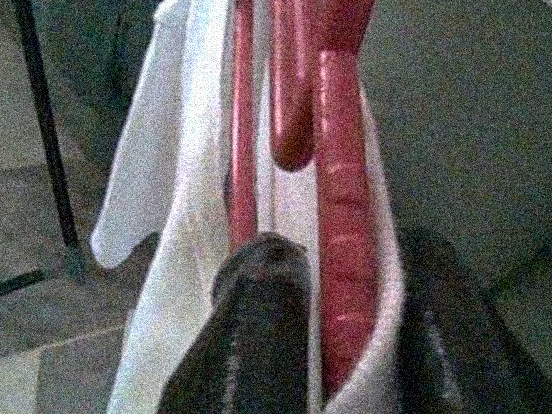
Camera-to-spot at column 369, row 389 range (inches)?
About 2.4 in
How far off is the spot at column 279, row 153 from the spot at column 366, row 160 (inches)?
About 1.1 in
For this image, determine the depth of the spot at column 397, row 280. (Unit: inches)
About 2.7 in
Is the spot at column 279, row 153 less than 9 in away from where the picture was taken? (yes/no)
Yes
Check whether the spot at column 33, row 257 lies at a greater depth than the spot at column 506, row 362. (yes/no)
Yes
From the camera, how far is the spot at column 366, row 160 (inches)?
About 3.1 in
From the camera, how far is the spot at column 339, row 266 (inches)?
About 2.8 in
